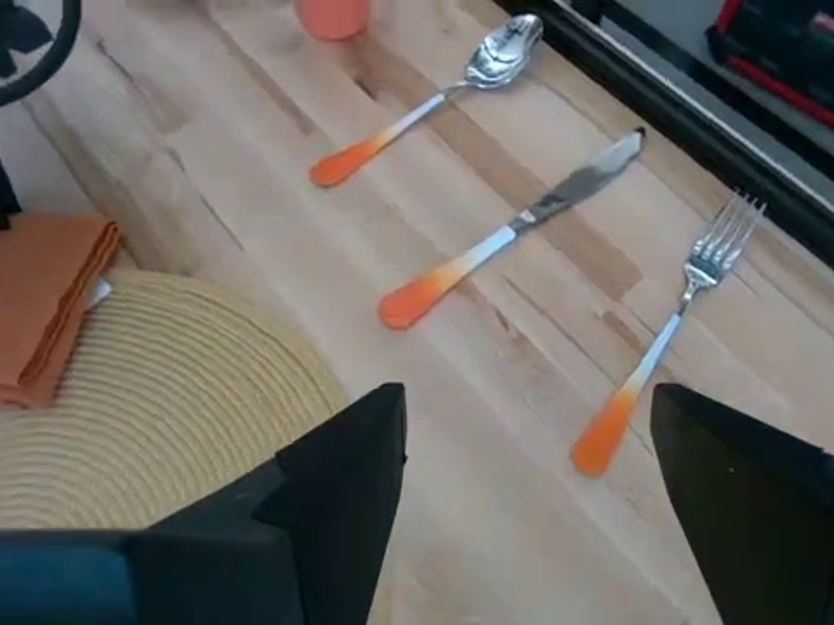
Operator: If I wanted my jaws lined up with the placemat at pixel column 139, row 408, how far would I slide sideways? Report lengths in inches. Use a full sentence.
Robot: The horizontal offset in the image from the tool tip to the placemat at pixel column 139, row 408 is 8.0 inches to the left.
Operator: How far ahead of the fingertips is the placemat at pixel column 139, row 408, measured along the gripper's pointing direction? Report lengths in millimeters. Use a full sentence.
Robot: Looking down the gripper's axis, the fingertips are behind the placemat at pixel column 139, row 408 by 179 millimeters.
